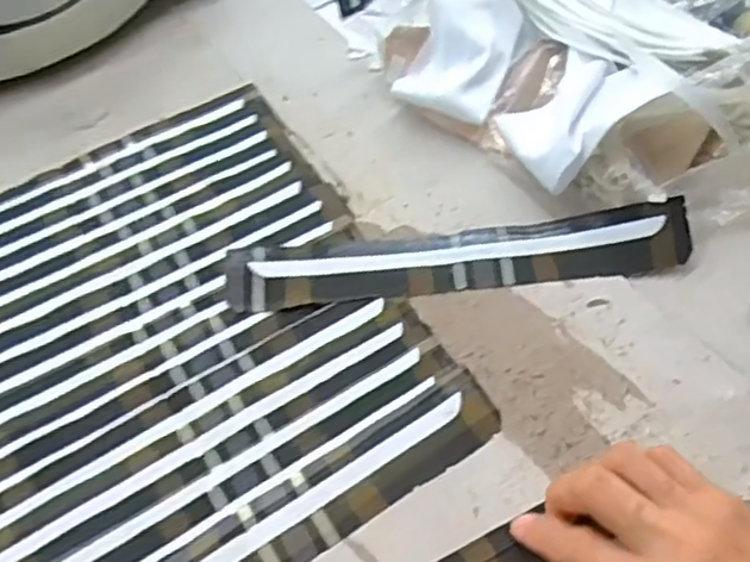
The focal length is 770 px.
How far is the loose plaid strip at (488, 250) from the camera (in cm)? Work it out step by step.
Edge pixels: (225, 288), (690, 233)
Real size ≈ 26.4 cm
Size in the image = sqrt((690 - 225)^2 + (288 - 233)^2) = 468 px
Distance from the camera = focal length * real size / size in the image = 770 * 26.4 / 468 = 43.4 cm
